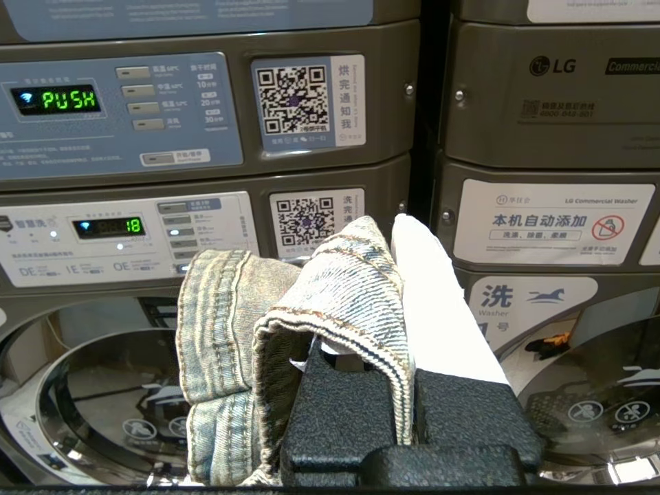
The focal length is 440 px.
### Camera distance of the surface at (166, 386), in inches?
Its depth is about 25.9 inches.

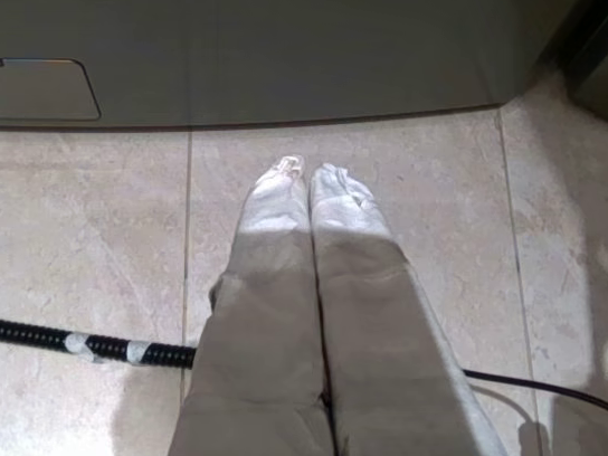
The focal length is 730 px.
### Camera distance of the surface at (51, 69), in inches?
Its depth is about 24.7 inches.

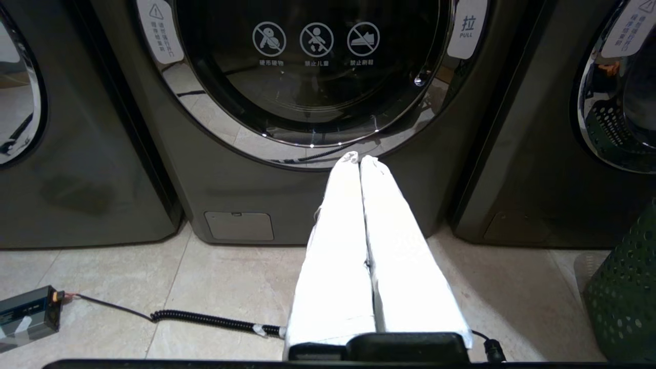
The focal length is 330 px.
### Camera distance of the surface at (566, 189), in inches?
Its depth is about 29.1 inches.

